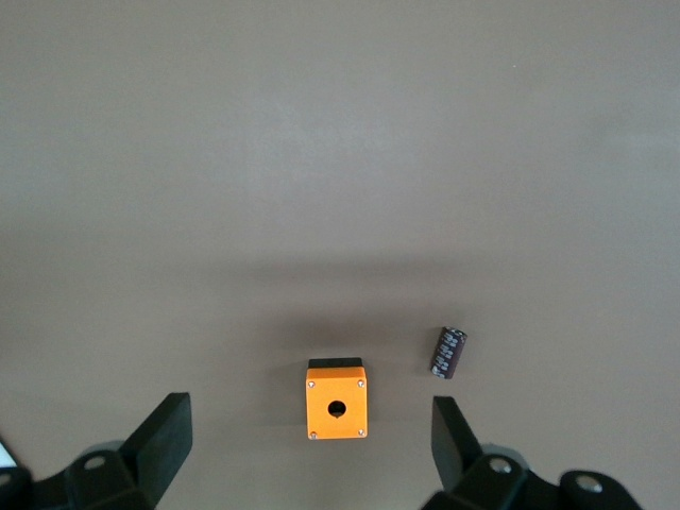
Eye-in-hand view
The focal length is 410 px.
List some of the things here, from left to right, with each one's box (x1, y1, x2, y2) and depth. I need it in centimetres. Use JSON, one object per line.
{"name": "orange box", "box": [306, 358, 369, 440], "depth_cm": 48.8}
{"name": "black cylindrical capacitor", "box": [430, 327, 468, 379], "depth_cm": 52.6}

